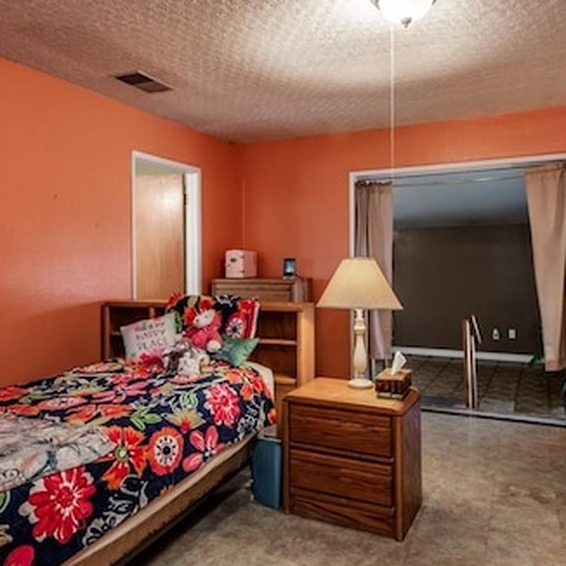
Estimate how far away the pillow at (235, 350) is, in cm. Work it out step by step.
Edges: (213, 357), (258, 339)
True size ≈ 28.8 cm
Size in pixels = sqrt((258 - 213)^2 + (357 - 339)^2) = 48 px
Focal length ≈ 500 px
Distance from the camera = focal length * true size / size in pixels = 500 * 28.8 / 48 = 300.0 cm
